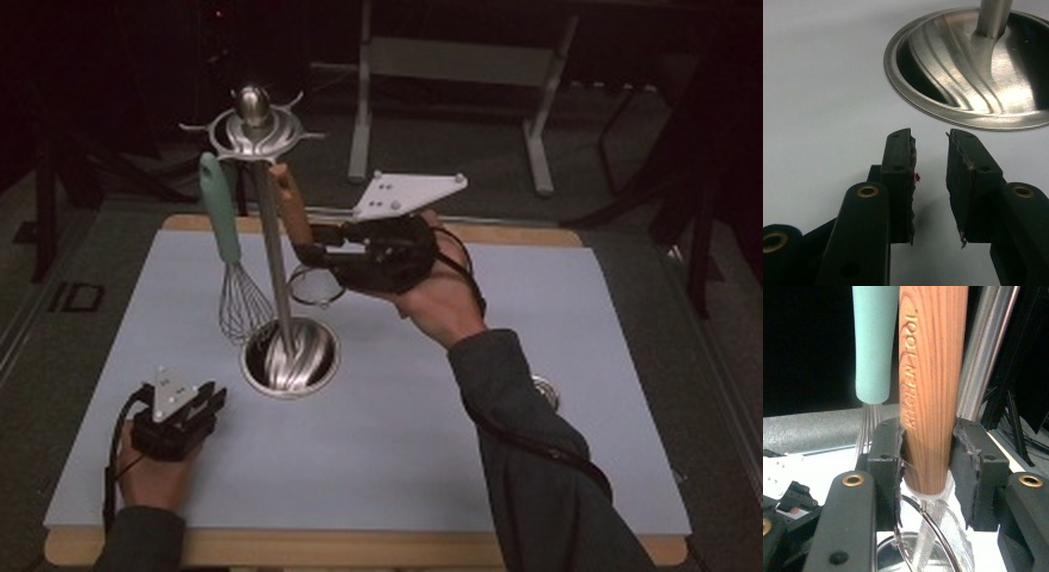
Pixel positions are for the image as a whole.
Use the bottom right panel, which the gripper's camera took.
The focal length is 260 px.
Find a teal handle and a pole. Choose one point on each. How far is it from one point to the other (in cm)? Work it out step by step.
Teal handle: pixel (873, 347), depth ≈ 14.6 cm
Pole: pixel (985, 347), depth ≈ 13.4 cm
Gap across the image ≈ 6.0 cm
Depth gap = 14.6 − 13.4 = 1.2 cm
Total distance = √(gap across the image² + depth gap²) = √(6.0² + 1.2²) = 6.1 cm
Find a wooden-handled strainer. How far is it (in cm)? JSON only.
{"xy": [931, 376], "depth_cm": 8.4}
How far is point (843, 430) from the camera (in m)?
1.40
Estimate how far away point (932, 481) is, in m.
0.10
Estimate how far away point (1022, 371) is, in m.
1.43
